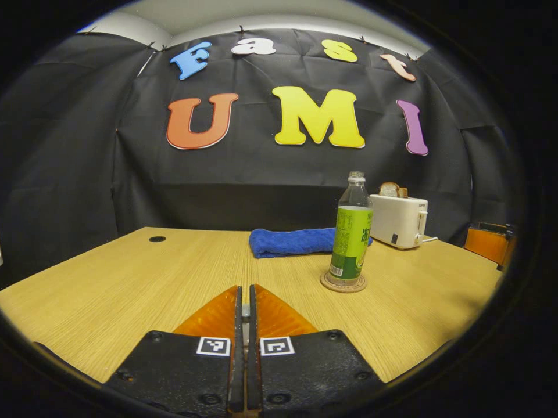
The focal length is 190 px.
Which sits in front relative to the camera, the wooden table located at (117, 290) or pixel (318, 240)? wooden table located at (117, 290)
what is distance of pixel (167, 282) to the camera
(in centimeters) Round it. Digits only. 25
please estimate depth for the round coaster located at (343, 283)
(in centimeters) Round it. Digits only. 29
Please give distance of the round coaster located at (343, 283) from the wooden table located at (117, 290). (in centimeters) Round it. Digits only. 38
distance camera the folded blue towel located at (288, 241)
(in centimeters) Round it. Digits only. 48
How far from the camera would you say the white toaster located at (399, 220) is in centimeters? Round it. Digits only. 45
